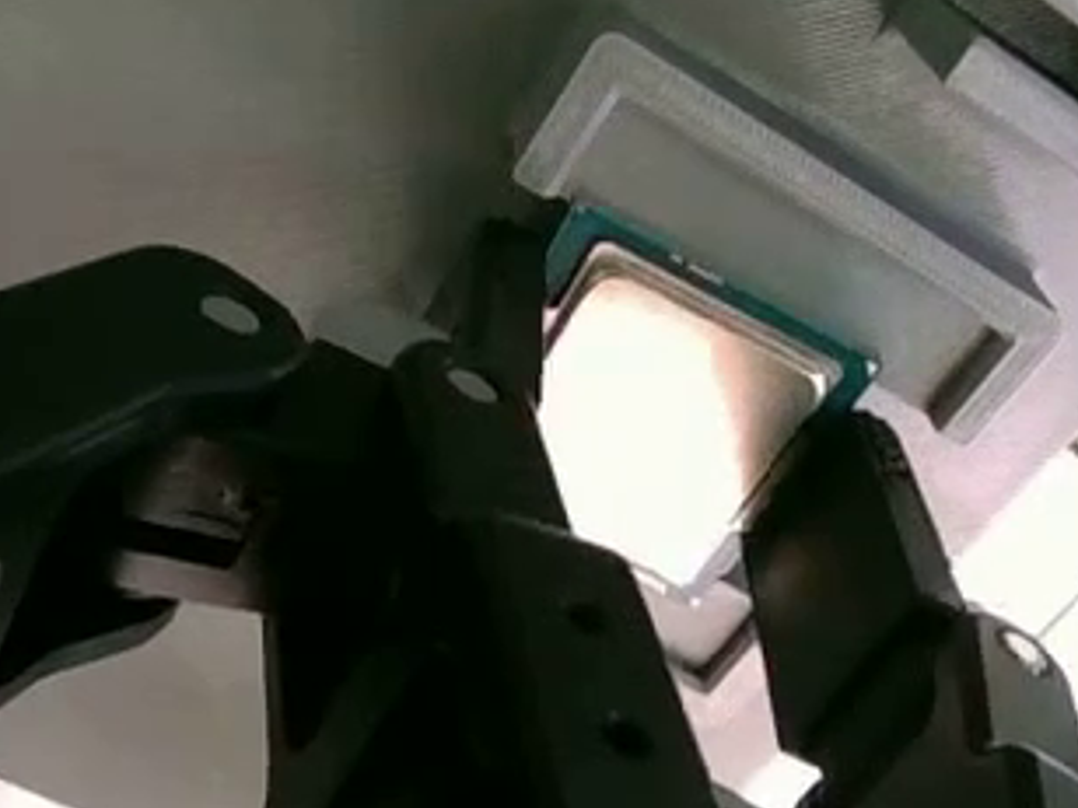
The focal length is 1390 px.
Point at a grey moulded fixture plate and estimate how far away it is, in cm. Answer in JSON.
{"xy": [645, 134], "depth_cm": 13.5}
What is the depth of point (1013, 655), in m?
0.12
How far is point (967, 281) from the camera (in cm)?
14.2
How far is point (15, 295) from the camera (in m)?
0.10
